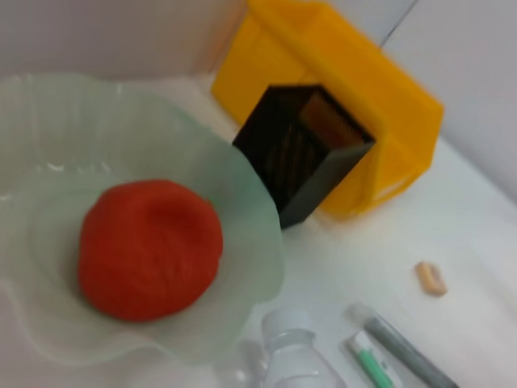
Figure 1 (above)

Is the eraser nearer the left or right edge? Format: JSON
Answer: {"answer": "right"}
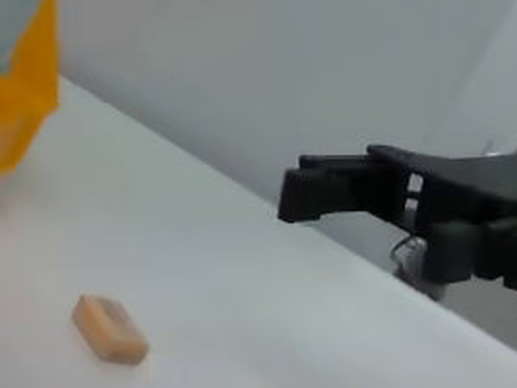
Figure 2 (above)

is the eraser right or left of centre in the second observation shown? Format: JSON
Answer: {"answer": "left"}
